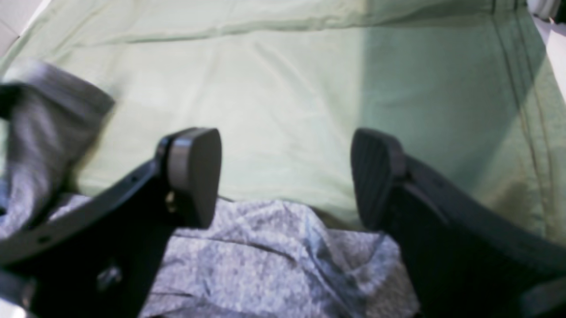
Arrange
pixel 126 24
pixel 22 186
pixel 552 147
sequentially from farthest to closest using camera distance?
pixel 126 24
pixel 22 186
pixel 552 147

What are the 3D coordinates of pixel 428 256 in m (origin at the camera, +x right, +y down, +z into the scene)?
(0.038, 0.026, 0.064)

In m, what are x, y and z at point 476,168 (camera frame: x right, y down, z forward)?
(0.152, 0.007, 0.190)

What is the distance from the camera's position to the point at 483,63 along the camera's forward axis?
21.7cm

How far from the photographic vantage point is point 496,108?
0.661 ft

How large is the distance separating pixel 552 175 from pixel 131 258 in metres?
0.26

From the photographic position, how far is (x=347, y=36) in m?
0.27

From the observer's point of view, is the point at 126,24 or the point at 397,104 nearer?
the point at 397,104

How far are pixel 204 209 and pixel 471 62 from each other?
265mm

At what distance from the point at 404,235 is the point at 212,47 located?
0.32 metres

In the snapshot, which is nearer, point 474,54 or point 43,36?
point 474,54

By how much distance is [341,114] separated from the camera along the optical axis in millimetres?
238

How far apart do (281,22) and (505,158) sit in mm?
268

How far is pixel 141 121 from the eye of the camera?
30.2cm

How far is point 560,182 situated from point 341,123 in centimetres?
16.5

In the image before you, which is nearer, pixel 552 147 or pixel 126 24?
pixel 552 147

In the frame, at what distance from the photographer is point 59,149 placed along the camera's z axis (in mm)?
282

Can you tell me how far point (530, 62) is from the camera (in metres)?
0.21

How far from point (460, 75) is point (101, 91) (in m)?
0.41

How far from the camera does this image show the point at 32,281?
1.70 inches

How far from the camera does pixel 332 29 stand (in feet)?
0.91

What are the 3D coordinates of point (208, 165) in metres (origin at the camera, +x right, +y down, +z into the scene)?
(-0.028, 0.002, 0.090)

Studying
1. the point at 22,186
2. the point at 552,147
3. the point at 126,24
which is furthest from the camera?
the point at 126,24
